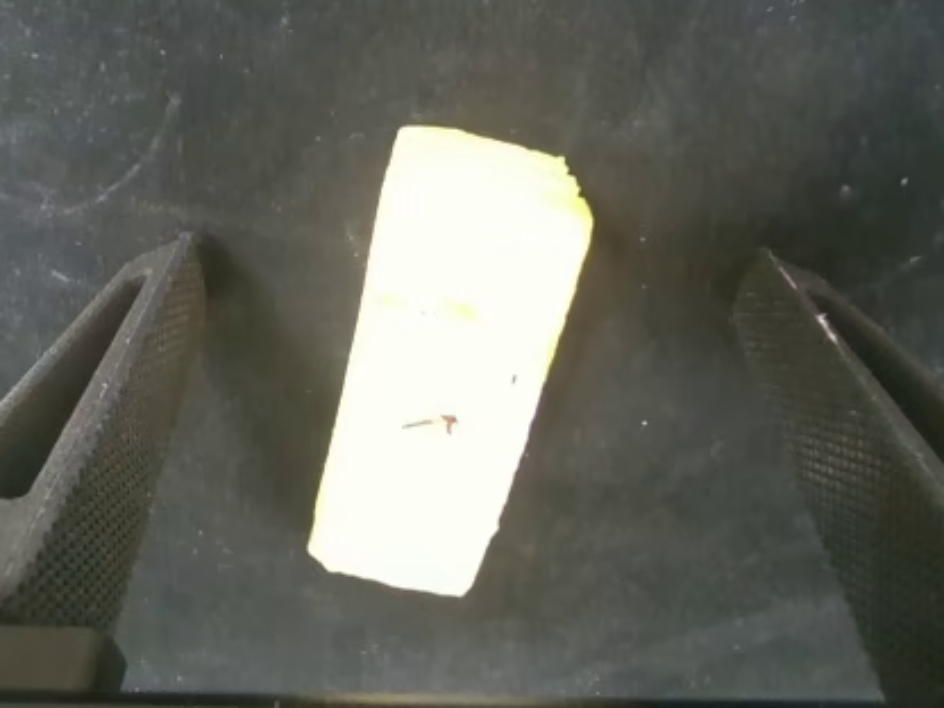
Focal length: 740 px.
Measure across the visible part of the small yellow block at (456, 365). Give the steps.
Physical span ≈ 2.5 cm
Endpoints: (355, 341), (540, 385)
Span in the image = sqrt((540 - 355)^2 + (385 - 341)^2) = 190 px
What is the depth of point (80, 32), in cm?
11.0
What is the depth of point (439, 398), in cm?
9.7
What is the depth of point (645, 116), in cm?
11.2
